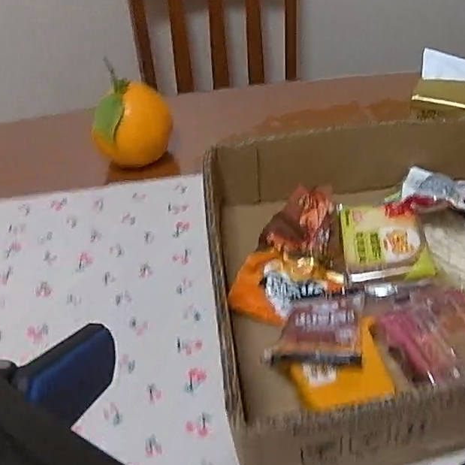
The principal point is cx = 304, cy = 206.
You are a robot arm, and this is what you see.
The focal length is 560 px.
**Question:** The camera defines the axes x right, y up, z backward. What's the position of the gold wrapper relative to it in m?
**Answer:** [0.136, 0.095, -0.520]

